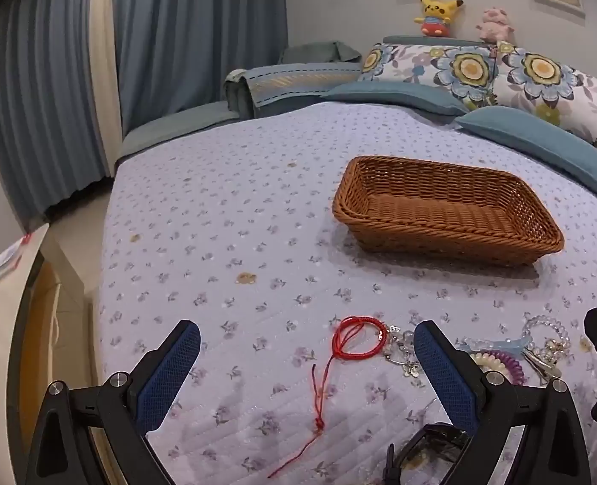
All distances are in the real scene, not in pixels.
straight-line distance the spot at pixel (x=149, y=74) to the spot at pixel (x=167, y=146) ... 137.8 centimetres.
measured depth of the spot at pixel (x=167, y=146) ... 81.2 centimetres.
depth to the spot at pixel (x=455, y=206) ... 33.5 centimetres.
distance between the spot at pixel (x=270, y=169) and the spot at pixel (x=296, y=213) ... 19.2 centimetres.
